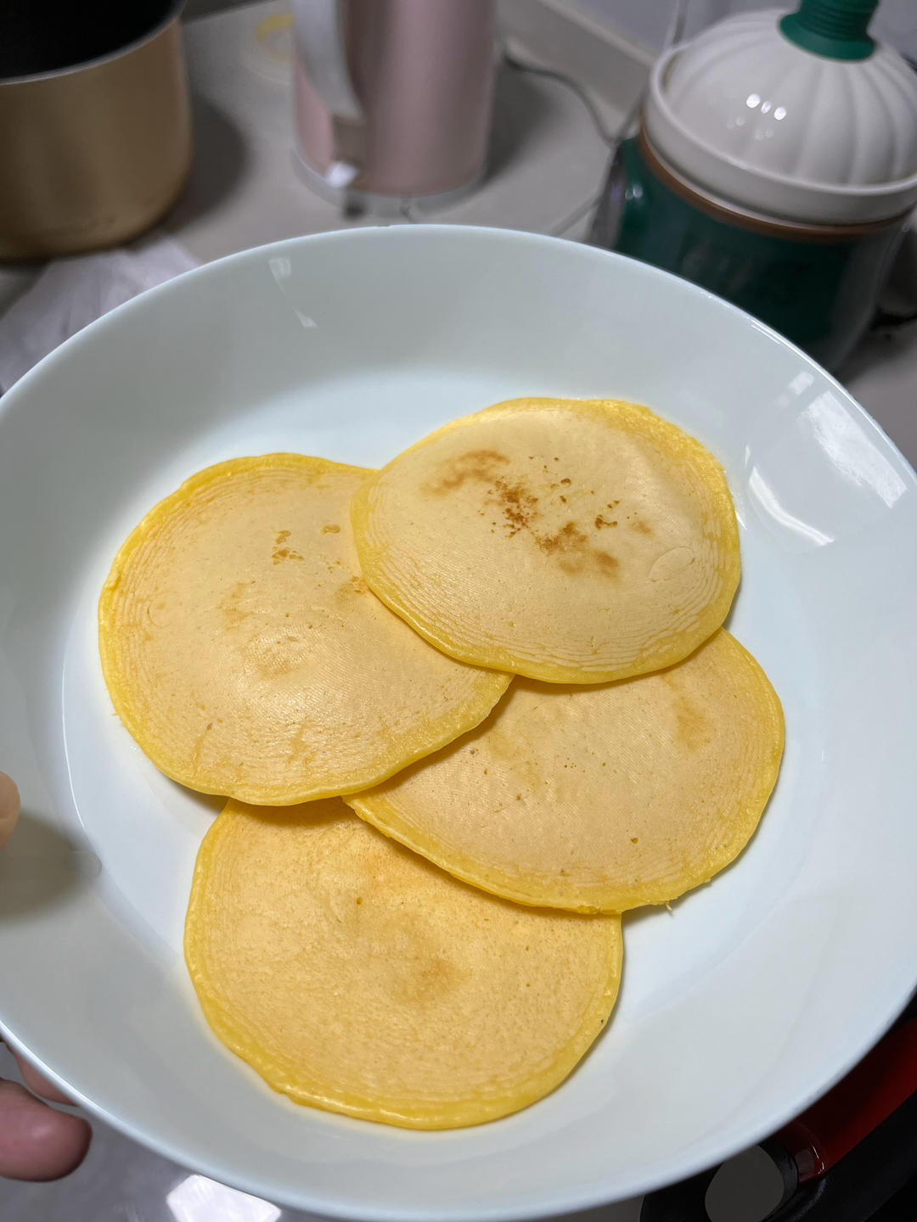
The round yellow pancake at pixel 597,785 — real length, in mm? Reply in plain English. It comes to about 98 mm.
